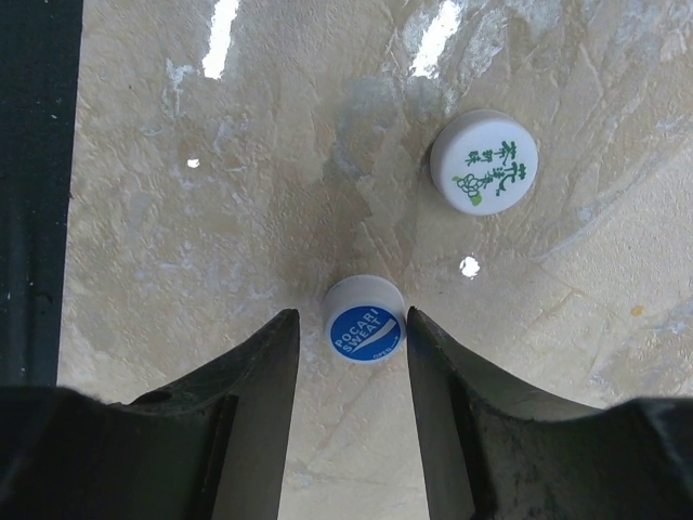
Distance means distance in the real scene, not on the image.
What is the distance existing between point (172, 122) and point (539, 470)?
126mm

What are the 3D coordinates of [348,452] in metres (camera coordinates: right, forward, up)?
(-0.003, 0.204, -0.089)

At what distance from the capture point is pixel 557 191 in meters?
0.139

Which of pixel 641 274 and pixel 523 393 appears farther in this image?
pixel 641 274

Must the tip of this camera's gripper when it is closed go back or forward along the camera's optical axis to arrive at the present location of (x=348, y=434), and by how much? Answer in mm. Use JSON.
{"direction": "forward", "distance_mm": 48}

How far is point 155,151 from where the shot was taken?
0.129 metres

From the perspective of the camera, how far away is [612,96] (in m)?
0.125

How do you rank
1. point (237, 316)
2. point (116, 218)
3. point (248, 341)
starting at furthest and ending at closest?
1. point (237, 316)
2. point (116, 218)
3. point (248, 341)

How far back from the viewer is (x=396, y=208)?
14.1 centimetres

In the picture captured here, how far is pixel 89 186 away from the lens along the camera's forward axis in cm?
13.5

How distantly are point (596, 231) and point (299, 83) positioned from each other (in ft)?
0.363

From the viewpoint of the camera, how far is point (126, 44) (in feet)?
0.376

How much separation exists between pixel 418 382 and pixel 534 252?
69 millimetres

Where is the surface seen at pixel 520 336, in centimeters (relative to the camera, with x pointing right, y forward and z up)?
(6.6, 17.0, -2.8)

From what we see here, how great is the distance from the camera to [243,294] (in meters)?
0.157

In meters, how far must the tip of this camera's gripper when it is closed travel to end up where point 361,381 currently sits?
0.044

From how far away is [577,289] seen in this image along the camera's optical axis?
0.524 ft

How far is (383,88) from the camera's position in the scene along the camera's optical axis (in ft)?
0.400

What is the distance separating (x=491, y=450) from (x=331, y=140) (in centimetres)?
9.9

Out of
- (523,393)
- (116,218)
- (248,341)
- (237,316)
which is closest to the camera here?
(523,393)

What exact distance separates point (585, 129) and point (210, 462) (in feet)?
0.440

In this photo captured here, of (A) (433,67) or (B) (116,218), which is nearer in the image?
(A) (433,67)

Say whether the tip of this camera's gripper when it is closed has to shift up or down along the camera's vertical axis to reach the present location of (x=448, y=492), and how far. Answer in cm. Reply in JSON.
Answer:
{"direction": "down", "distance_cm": 2.5}

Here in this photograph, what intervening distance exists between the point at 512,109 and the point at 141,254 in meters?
0.130

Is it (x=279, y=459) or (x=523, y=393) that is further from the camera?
(x=279, y=459)

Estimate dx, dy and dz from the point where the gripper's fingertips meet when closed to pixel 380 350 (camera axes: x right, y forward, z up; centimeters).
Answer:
(1.0, -0.2, -1.1)

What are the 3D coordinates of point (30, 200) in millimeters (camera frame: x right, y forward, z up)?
(-106, 138, 22)
